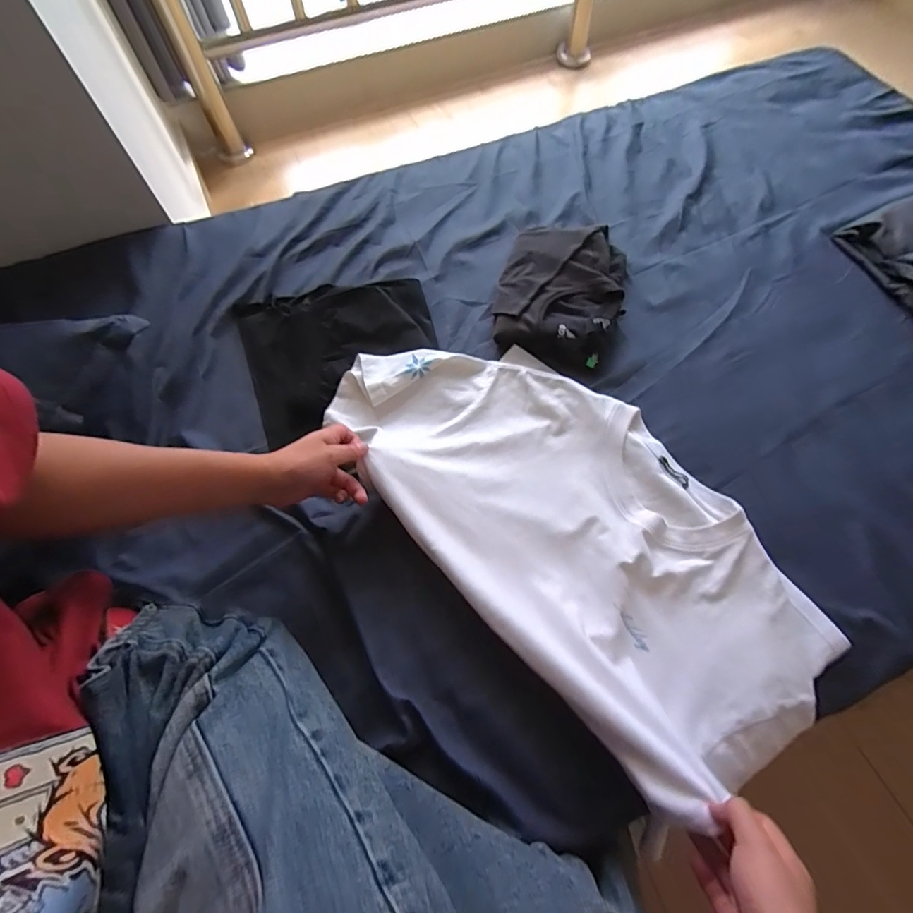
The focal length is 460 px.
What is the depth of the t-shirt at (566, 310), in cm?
68.3
